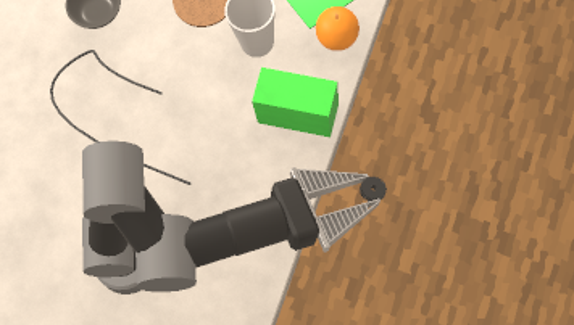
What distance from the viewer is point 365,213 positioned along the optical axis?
1.014m

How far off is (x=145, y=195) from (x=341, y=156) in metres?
1.299

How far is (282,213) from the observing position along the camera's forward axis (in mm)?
983

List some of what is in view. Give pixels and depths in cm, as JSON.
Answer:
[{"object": "block", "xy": [295, 102], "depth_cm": 124.1}, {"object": "cup", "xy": [249, 16], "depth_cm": 133.8}, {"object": "bowl", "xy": [92, 4], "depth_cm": 140.2}]

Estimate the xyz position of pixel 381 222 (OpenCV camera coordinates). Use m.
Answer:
(0.223, 0.143, 2.149)

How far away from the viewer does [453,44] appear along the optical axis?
90.56 inches

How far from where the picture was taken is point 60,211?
4.235ft

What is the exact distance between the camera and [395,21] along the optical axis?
233.6cm

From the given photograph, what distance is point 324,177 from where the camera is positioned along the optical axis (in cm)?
103.0

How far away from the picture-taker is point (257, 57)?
1.352m

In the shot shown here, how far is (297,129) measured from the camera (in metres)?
1.300

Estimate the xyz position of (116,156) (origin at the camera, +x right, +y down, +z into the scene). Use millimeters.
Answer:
(-172, -5, 932)
